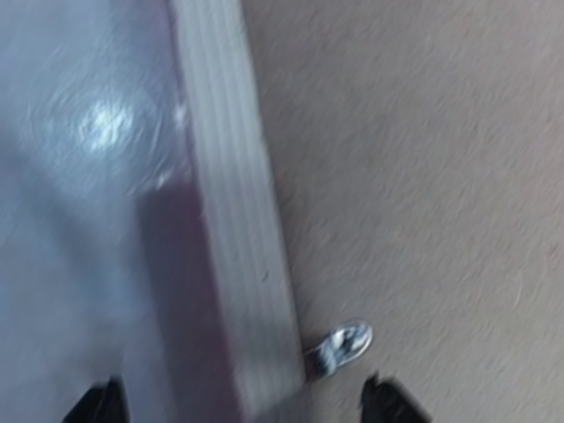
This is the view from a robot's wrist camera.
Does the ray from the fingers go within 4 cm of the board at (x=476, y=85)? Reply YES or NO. NO
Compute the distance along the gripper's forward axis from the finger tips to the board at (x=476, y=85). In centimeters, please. 5.4 cm
